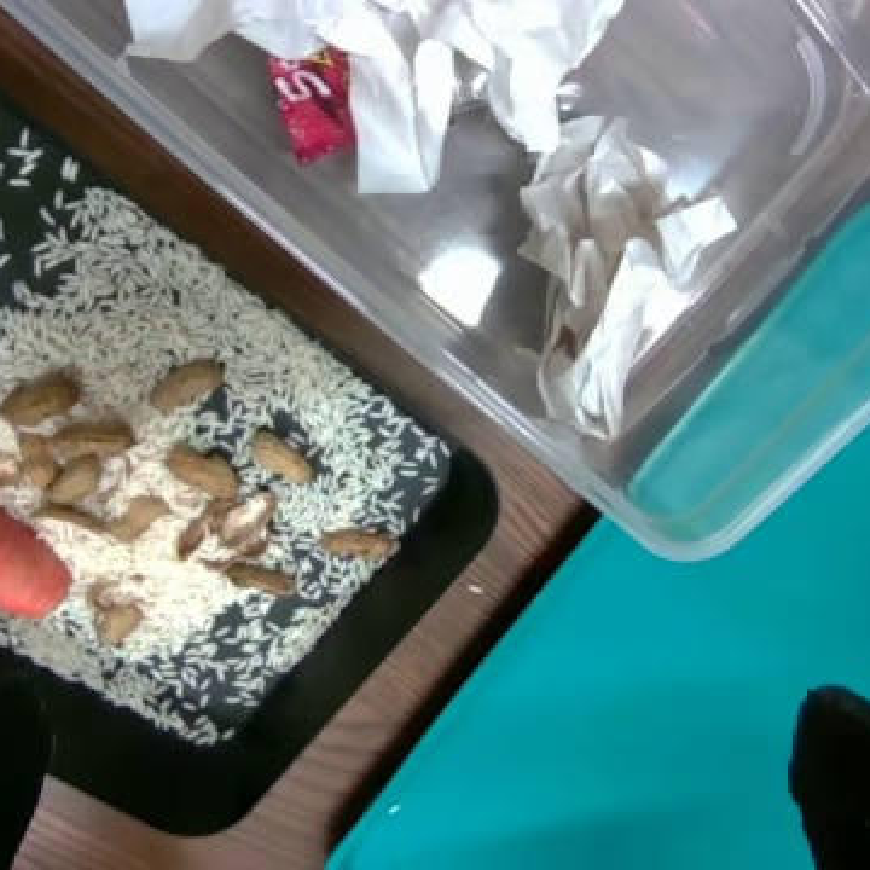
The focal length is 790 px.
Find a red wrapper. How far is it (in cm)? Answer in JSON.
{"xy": [310, 80], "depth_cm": 22.5}
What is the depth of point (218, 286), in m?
0.274
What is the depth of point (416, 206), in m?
0.274
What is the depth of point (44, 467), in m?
0.276
